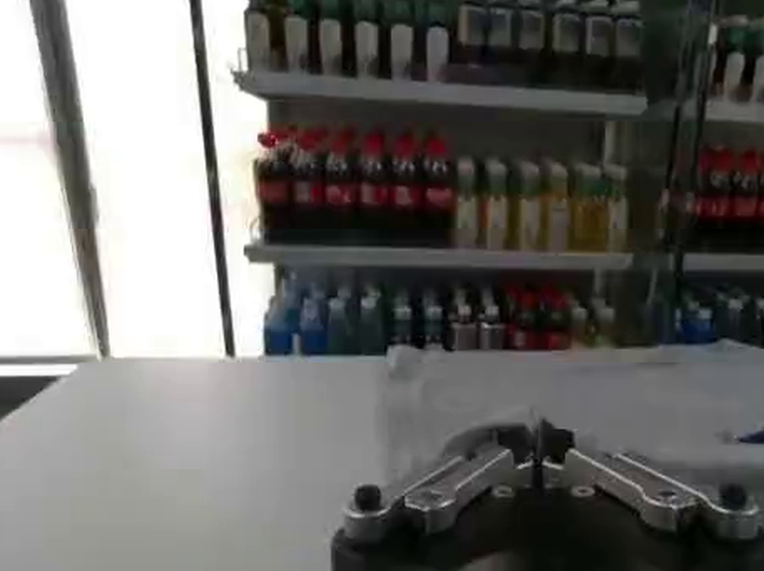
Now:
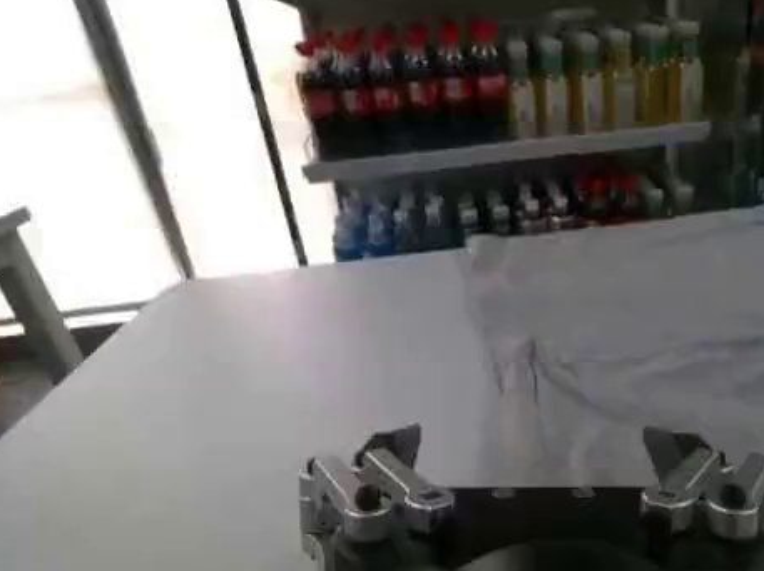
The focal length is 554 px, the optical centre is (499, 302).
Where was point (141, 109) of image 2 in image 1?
[88, 165]
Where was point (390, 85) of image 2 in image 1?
[343, 183]
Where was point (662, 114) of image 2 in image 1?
[591, 242]
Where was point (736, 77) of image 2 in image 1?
[656, 220]
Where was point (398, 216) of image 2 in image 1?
[334, 304]
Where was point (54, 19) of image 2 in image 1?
[16, 69]
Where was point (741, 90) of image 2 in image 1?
[659, 233]
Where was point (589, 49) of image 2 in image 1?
[530, 177]
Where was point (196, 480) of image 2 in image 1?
[83, 570]
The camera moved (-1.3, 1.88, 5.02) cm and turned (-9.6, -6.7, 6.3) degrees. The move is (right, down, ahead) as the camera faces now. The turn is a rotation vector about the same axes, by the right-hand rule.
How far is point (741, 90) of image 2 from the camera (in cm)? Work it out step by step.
Match in image 1: (659, 233)
Lens distortion: small
Corrected for the turn = (659, 233) rotated by (9.6, 6.7, -6.3) degrees = (725, 108)
Shift in y = 108 - 90 = 18 px
Pixels from centre = 108 - 302 = -194 px
Depth = (focal length · move down - pixels from centre · move ahead) / shift = (554 · 1.88 - (-194) · 5.02) / 18 = (1041.52 - (-973.88)) / 18 = 2015.4 / 18 = 112.0 cm
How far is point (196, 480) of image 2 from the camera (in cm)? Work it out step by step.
Match in image 1: (83, 570)
Lens distortion: small
Corrected for the turn = (83, 570) rotated by (9.6, 6.7, -6.3) degrees = (221, 483)
Shift in x = 221 - 196 = 25 px
Pixels from centre = 221 - 499 = -278 px
Depth = (focal length · move right - pixels from centre · move ahead) / shift = (554 · (-1.3) - (-278) · 5.02) / 25 = (-720.2 - (-1395.56)) / 25 = 675.36 / 25 = 27.0 cm
